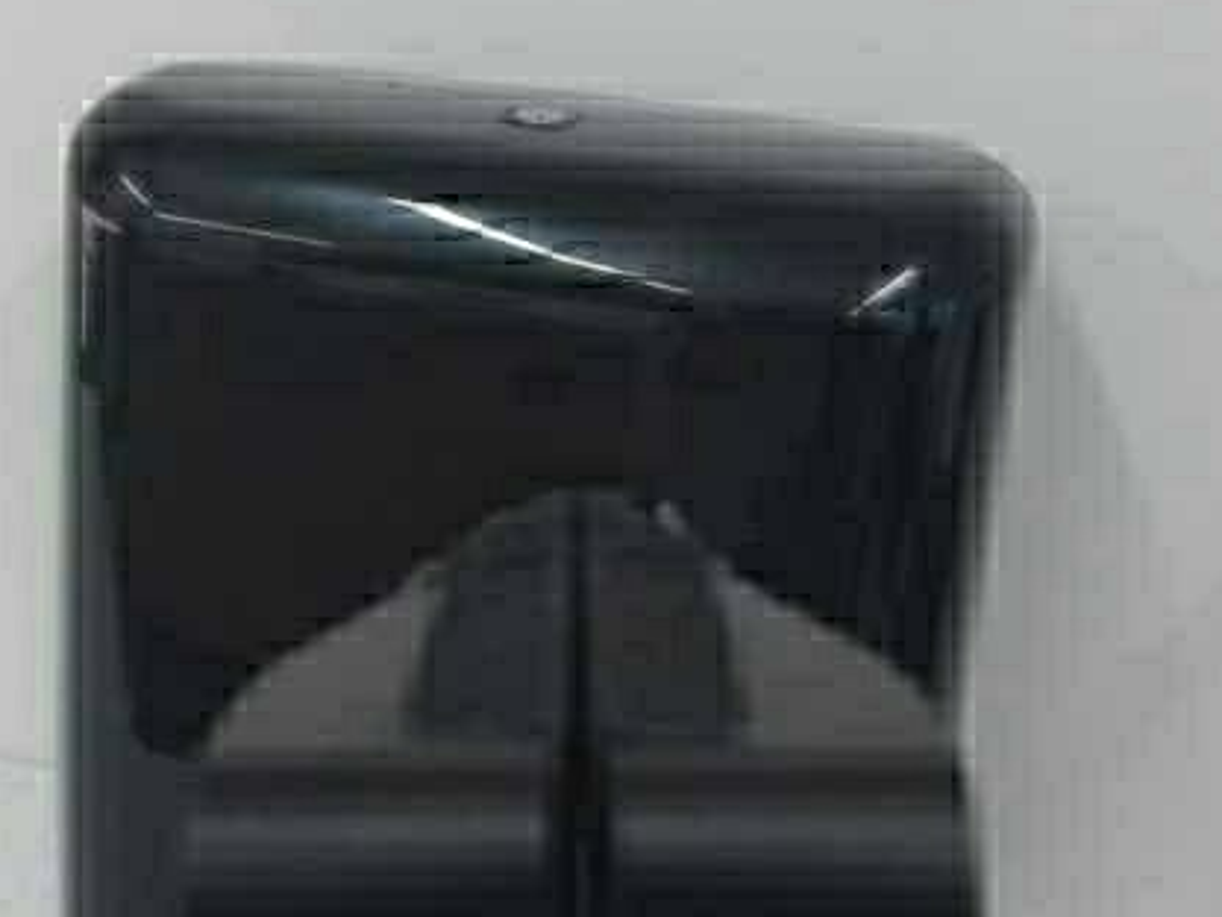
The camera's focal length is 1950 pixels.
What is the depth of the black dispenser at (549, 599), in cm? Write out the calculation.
Physical size: about 29.2 cm
Endpoints: (66, 599), (964, 599)
Apparent size = 964 - 66 = 898 px
Depth = focal length * physical size / apparent size = 1950 * 29.2 / 898 = 63.4 cm
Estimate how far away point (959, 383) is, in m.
0.581
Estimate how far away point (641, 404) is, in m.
0.578
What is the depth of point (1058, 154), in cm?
68.6
